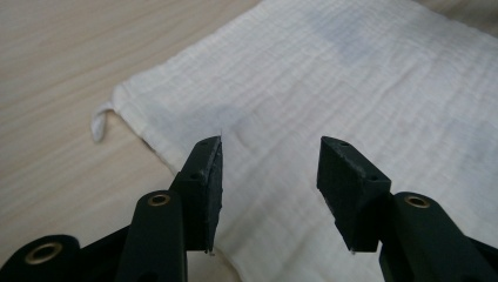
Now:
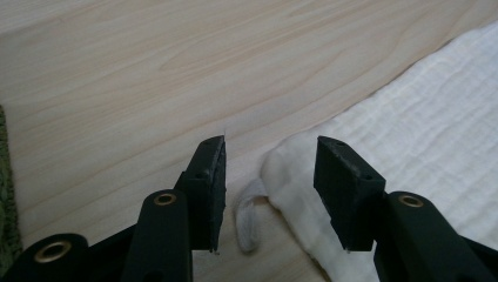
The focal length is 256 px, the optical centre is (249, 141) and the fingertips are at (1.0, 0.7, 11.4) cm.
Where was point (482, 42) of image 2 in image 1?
[275, 6]
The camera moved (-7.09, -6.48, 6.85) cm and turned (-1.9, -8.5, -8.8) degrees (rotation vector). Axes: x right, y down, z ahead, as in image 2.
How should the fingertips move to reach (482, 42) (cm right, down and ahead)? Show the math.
Match in image 1: (275, 6)
Lens distortion: small
Corrected for the turn = (275, 6) rotated by (1.9, 8.5, 8.8) degrees = (337, -1)
Disparity in x = 337 - 482 = -145 px
Pixels from centre = 337 - 249 = 88 px
Depth = (focal length * move right - pixels from centre * move ahead) / disparity = (256 * (-7.09) - 88 * 6.85) / (-145) = (-1815.04 - 602.8) / (-145) = -2417.84 / (-145) = 16.7 cm
Right of the camera = (x - centre x) * depth / focal length = (482 - 249) * 16.7 / 256 = 15.2 cm
Down from the camera = (y - centre y) * depth / focal length = (42 - 141) * 16.7 / 256 = -6.5 cm
From the fingertips = (right, down, depth) - fingertips = (15.2, -6.5, 16.7) - (1.0, 0.7, 11.4) = (14.2, -7.2, 5.3) cm
Between the fingers? no
